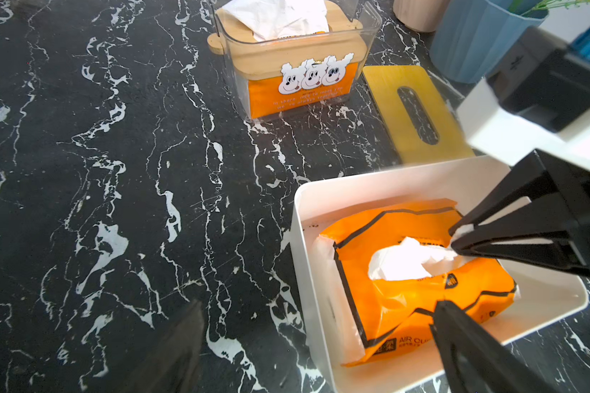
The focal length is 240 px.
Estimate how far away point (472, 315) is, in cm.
17.1
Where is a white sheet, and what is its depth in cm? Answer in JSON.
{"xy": [405, 261], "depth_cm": 16.5}
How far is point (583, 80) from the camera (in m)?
0.097
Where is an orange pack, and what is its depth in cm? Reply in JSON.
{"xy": [402, 303], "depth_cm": 15.7}
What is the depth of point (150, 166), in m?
0.256
